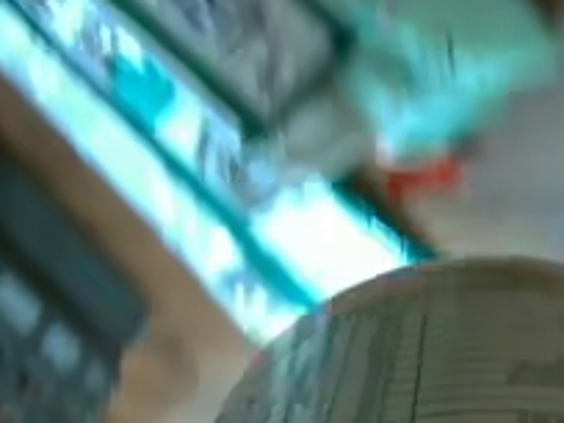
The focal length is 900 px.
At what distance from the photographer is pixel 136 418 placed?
789 millimetres

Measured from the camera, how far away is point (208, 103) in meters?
0.214

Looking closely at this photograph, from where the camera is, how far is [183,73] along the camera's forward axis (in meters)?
0.212

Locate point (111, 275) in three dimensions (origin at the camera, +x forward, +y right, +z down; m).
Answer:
(0.537, -0.090, 0.037)

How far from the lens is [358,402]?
7.9cm

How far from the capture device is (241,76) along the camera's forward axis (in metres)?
0.205

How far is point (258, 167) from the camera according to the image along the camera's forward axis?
12.45 inches

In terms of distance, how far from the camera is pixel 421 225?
0.300m

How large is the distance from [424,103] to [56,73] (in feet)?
0.642

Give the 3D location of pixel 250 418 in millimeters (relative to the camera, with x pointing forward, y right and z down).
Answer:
(86, -3, 20)

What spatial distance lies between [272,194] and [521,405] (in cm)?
25.3

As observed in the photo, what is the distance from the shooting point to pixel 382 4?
0.610ft

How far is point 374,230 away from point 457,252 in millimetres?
29

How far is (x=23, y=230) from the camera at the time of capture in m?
0.512

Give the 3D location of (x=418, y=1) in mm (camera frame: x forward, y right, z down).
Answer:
(182, 28, -42)
